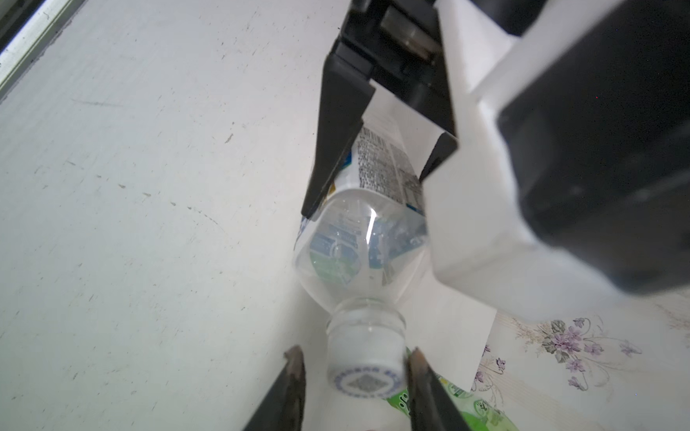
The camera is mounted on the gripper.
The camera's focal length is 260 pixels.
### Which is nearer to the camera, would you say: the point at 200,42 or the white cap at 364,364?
the white cap at 364,364

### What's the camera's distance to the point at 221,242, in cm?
25.0 centimeters

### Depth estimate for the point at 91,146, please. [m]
0.197 meters

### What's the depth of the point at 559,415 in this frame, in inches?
17.7 inches

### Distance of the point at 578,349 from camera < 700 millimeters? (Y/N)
Y

